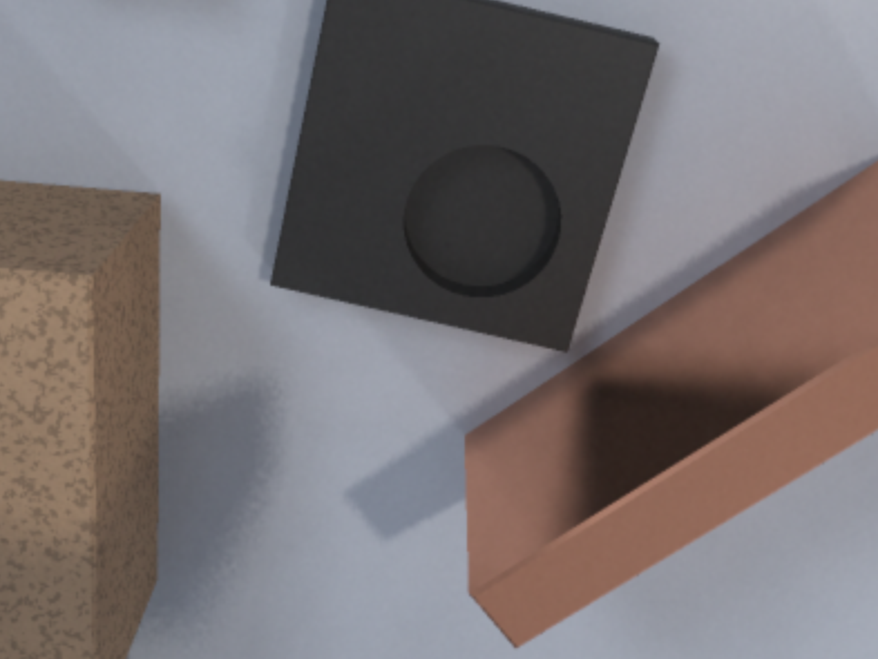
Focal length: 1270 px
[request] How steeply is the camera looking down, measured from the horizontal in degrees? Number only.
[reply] 69
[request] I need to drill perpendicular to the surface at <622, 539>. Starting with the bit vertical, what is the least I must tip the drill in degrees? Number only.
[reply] 0
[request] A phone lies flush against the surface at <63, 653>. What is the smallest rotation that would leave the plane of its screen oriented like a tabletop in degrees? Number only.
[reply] 0
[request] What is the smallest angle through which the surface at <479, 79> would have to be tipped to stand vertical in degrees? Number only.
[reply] 90
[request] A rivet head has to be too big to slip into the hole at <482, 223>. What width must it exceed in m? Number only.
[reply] 0.03
